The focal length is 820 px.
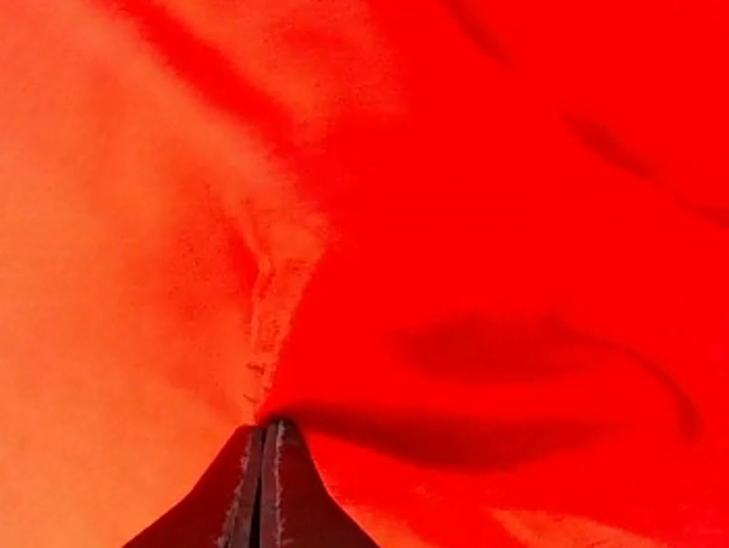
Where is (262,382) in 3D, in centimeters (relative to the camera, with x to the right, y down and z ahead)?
(-2.2, 2.4, 17.5)

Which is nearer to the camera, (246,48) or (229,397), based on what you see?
(246,48)

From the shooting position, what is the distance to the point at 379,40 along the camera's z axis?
0.15 m

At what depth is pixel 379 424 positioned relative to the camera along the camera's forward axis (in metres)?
0.17

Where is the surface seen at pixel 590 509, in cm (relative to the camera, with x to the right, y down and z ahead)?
(4.9, 5.1, 17.8)

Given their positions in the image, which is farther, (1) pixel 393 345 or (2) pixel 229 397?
(2) pixel 229 397

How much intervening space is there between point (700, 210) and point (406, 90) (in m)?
0.06

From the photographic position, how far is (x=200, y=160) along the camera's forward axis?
16.5cm

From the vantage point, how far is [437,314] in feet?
0.53

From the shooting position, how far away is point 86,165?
17.5 centimetres

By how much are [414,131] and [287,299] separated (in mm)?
43

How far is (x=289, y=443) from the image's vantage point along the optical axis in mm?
128

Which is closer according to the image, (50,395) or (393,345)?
(393,345)

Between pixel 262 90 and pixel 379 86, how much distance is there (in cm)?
2.1

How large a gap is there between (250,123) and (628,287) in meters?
0.08

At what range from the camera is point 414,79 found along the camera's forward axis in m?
0.15

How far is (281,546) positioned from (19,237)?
128mm

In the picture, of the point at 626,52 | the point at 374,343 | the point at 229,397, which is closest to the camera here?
the point at 626,52

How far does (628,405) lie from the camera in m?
0.17

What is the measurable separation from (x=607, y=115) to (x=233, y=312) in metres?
0.09

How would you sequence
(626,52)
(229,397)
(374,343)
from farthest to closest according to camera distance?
1. (229,397)
2. (374,343)
3. (626,52)

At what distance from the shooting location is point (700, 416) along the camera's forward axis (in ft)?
0.54

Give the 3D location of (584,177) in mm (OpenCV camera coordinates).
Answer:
(39, -17, 153)
